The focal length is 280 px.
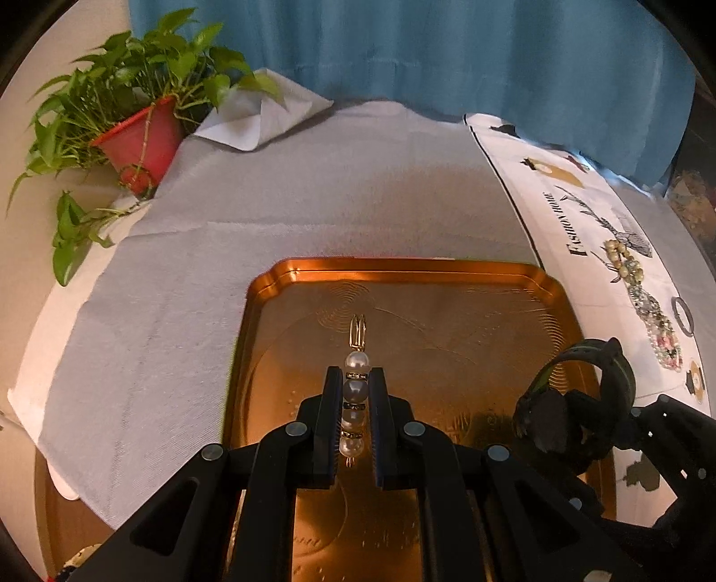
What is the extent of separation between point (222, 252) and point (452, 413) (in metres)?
0.239

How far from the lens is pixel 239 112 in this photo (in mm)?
325

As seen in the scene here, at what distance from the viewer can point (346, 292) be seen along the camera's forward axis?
209 mm

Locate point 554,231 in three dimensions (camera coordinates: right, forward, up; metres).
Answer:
(0.229, 0.251, 0.084)

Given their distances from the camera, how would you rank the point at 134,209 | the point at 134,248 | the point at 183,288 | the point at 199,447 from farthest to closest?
the point at 134,209
the point at 134,248
the point at 183,288
the point at 199,447

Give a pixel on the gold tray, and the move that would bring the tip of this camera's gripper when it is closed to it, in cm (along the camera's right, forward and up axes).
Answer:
(402,268), offset (3.6, 8.0, 6.2)

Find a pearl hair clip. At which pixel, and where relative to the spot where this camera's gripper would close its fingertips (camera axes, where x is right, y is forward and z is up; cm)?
(355, 387), offset (0.0, -1.7, -0.1)

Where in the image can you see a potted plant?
(139, 129)

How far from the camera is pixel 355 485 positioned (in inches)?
5.23

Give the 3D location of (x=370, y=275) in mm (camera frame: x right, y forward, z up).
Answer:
(11, 213, 22)

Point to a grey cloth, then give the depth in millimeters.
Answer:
[269, 201], 283 millimeters

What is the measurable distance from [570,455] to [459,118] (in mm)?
556

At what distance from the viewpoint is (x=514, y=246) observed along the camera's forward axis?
0.236 m

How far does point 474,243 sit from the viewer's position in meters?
0.238

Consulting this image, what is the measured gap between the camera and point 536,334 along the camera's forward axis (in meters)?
0.181

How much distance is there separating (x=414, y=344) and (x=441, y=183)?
21.5 cm

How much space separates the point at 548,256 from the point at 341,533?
29.2 cm

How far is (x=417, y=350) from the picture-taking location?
18.0cm

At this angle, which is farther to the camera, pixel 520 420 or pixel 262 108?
pixel 262 108

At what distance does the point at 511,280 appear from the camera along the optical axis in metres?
0.207

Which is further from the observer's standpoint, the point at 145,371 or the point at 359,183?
the point at 359,183
